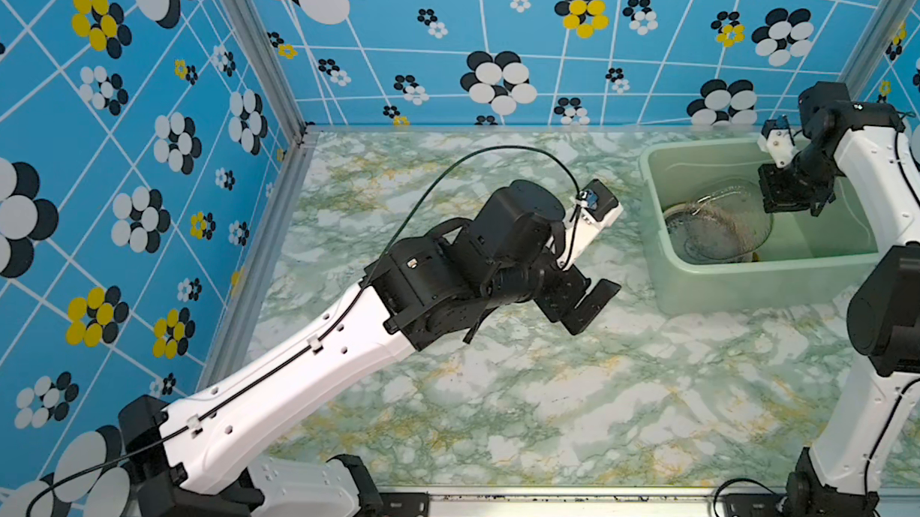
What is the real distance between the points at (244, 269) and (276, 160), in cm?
25.6
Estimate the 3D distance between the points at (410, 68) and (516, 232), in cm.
77.9
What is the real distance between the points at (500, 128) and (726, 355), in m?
0.667
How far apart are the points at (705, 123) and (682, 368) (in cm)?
59.5
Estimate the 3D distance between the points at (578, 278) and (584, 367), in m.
0.394
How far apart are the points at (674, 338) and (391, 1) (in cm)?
78.6
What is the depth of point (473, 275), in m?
0.480
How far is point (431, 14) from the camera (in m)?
1.059
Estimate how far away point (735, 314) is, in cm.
95.1
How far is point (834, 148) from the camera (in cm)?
66.7
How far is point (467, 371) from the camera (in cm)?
89.0
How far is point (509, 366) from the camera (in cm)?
89.6
